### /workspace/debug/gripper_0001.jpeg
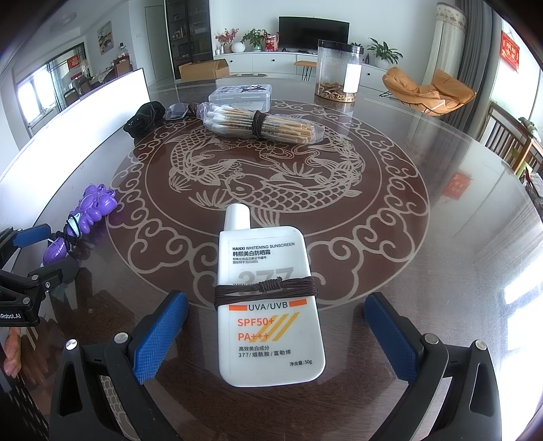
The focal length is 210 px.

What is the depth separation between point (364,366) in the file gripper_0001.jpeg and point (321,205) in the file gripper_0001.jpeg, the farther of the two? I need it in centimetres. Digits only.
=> 6.8
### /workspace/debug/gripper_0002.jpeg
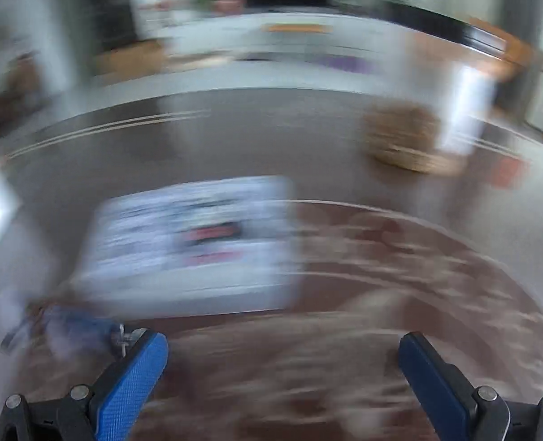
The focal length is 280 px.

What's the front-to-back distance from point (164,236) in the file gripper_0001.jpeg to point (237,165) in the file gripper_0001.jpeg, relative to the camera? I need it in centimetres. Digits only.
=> 4.8
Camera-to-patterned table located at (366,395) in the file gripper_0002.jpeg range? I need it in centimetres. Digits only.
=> 10.0
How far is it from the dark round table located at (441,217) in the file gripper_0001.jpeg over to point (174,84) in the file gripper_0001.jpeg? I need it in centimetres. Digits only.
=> 73.4
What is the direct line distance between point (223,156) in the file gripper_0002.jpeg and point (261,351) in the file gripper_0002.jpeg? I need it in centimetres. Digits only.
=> 15.9
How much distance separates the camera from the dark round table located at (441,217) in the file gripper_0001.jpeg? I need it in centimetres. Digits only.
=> 15.4
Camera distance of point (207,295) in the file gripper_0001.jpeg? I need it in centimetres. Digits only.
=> 11.6
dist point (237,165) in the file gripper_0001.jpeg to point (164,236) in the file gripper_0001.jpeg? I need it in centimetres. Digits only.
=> 9.4
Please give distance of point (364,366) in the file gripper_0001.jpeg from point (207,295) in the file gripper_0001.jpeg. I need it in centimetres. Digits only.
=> 10.0
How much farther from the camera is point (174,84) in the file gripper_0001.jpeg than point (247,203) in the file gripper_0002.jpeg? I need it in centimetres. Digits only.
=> 34.1
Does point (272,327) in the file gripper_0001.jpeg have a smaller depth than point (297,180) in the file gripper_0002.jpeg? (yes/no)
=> Yes.
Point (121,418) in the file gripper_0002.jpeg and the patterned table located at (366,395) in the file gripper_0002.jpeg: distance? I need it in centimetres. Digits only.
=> 10.1
